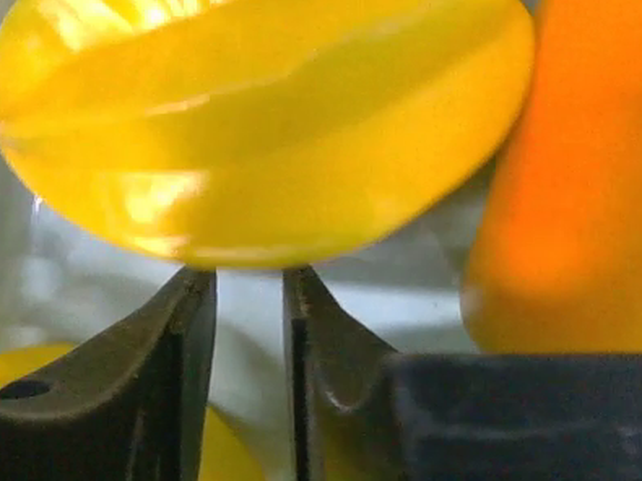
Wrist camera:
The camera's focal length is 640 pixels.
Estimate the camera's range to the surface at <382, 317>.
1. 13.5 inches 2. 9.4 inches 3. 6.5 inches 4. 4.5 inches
3
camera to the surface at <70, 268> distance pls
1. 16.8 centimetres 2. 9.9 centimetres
1
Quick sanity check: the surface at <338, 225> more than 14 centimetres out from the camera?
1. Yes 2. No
2
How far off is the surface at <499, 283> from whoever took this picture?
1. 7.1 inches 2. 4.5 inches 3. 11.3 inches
2
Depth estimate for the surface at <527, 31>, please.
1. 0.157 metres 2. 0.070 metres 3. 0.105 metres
3
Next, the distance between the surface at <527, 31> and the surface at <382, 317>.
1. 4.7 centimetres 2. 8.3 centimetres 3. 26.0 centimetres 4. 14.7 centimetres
2
